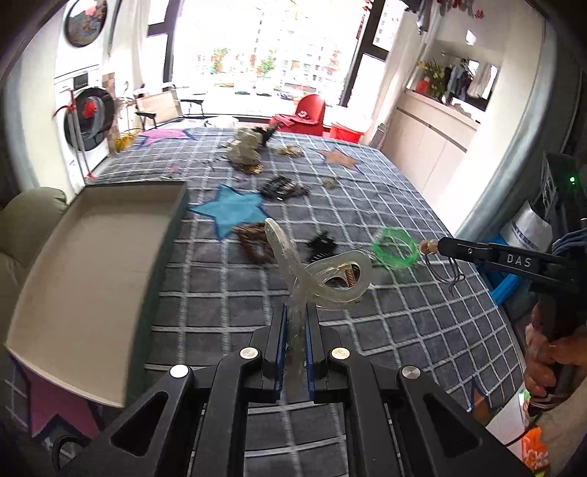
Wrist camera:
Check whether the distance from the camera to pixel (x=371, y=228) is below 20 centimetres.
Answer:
no
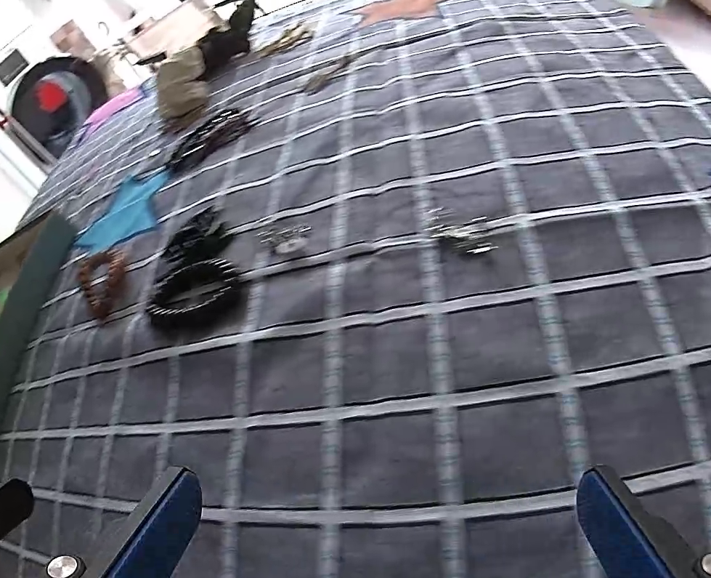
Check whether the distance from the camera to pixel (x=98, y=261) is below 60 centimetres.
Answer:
yes
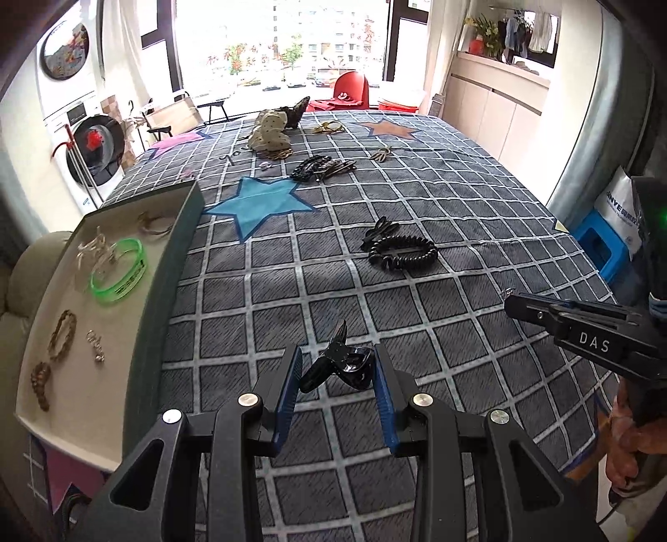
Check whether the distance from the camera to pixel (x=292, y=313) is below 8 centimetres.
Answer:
no
